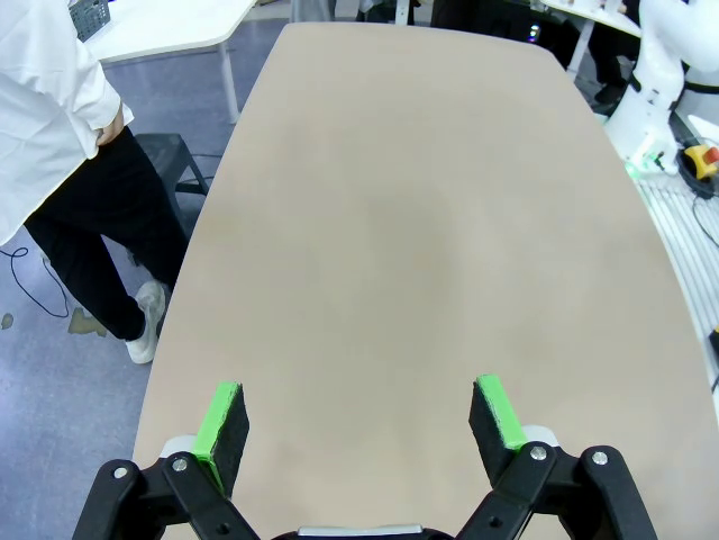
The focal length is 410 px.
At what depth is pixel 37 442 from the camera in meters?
1.034

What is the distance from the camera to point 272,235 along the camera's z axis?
425 mm

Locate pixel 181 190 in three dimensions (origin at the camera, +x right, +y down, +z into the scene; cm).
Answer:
(-72.8, -35.7, 154.8)

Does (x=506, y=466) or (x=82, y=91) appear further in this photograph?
(x=82, y=91)

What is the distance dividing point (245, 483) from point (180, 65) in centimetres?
291.2

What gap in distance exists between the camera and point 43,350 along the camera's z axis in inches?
48.44

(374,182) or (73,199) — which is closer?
(374,182)

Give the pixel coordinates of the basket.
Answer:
(90, 12)

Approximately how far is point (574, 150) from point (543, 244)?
227 mm

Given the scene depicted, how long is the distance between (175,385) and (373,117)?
0.435 m

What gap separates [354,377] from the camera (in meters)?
0.341

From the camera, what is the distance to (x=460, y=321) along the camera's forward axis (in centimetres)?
37.5

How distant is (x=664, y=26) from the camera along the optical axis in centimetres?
50.3

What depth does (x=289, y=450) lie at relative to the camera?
0.304 m

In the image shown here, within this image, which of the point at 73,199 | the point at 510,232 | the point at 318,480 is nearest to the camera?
the point at 318,480

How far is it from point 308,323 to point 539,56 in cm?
77.1

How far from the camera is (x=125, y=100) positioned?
7.132 feet

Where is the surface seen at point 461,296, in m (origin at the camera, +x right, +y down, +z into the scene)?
(0.100, 0.018, 0.390)
